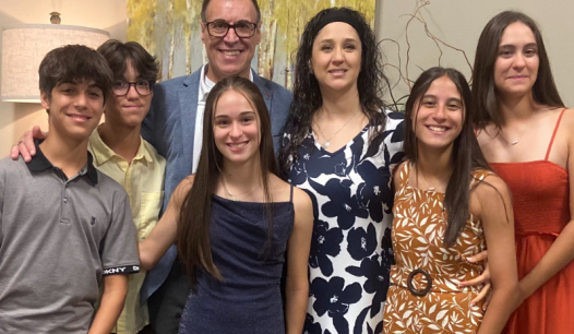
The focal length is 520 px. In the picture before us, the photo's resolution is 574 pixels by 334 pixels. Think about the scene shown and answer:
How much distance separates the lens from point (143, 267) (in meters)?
1.62

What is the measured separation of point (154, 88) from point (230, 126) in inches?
21.3

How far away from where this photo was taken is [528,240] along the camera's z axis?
165 cm

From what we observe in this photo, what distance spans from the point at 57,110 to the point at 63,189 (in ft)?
0.73

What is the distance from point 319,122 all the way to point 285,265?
0.50m

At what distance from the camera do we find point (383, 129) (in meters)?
1.72

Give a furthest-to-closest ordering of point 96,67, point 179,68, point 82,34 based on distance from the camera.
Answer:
point 179,68 → point 82,34 → point 96,67

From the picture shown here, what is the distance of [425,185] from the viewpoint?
156cm

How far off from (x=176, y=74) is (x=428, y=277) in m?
1.66

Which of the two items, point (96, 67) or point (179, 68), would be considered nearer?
point (96, 67)

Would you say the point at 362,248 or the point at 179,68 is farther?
the point at 179,68

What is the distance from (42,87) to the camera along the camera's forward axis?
1491 mm

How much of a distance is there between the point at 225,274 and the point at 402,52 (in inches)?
60.3

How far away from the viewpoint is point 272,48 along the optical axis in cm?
254

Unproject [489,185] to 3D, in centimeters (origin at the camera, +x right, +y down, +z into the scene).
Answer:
(57, 5, 146)

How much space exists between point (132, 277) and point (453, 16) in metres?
1.85

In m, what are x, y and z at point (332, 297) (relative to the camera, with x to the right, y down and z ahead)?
(0.14, 0.41, 1.65)

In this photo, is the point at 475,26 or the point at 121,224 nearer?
the point at 121,224

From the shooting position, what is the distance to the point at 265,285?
5.03 ft

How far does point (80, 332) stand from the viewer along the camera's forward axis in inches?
56.8

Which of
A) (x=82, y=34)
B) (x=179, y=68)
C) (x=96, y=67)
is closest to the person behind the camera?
(x=96, y=67)

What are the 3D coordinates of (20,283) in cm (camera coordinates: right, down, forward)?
(-71, 31, 136)

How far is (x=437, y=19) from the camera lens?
97.6 inches
